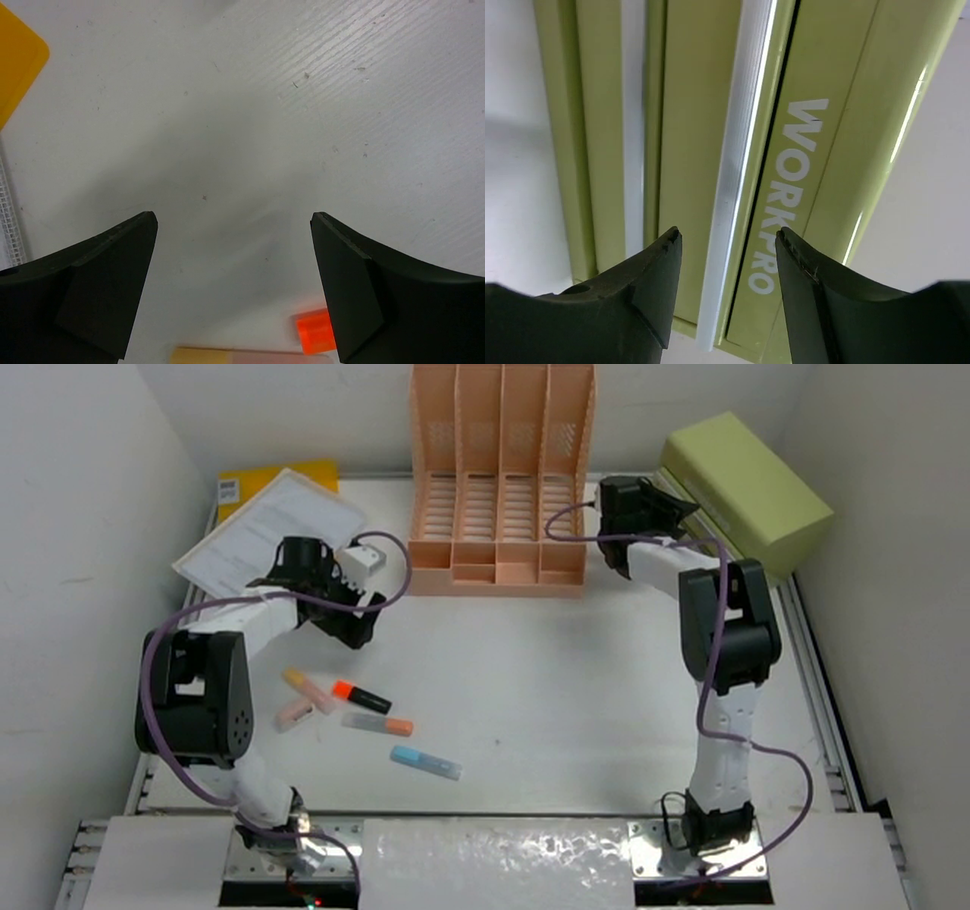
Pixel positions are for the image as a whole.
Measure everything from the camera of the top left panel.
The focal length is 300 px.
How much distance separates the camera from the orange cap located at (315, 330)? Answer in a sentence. The orange cap located at (315, 330) has a depth from the camera of 0.197 m.
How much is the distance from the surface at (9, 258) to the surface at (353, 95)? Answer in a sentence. distance from the surface at (9, 258) to the surface at (353, 95) is roughly 0.242 m
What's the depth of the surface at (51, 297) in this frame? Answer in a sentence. The camera is separated from the surface at (51, 297) by 0.071 m.
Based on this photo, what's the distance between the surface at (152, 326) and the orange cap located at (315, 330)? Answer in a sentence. The Euclidean distance from the surface at (152, 326) to the orange cap located at (315, 330) measures 0.115 m.
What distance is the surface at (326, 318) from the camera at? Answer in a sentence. In this image, the depth of the surface at (326, 318) is roughly 0.201 m.
